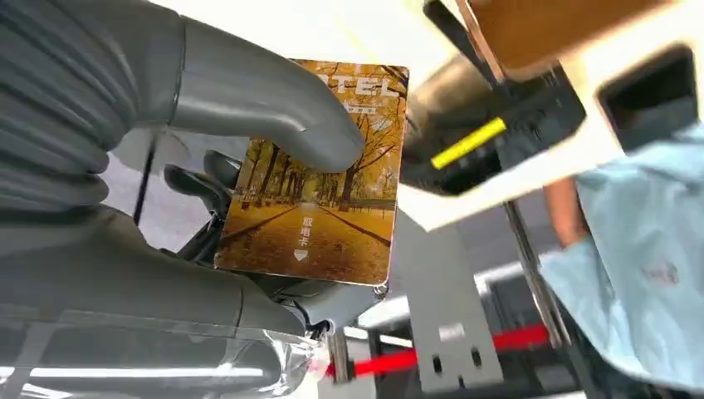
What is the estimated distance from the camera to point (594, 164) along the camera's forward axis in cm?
52.2

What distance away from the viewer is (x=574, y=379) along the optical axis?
2.734 feet

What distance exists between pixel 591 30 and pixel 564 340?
120.2 cm

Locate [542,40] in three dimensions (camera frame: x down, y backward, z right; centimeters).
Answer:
(-8.1, -17.8, 9.5)

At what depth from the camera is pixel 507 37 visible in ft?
0.628

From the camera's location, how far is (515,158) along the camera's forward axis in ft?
1.304

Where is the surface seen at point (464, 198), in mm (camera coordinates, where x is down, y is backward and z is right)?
(-6, -556, 173)

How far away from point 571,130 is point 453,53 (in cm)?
14.8

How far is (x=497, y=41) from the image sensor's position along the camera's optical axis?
0.636 feet

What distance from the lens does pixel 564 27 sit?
6.84 inches

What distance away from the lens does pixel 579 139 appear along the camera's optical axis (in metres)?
0.468

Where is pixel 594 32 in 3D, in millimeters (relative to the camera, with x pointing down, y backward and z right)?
(-78, -164, 111)

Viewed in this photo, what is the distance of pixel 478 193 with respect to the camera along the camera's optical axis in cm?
54.9

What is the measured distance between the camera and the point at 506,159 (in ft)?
1.302
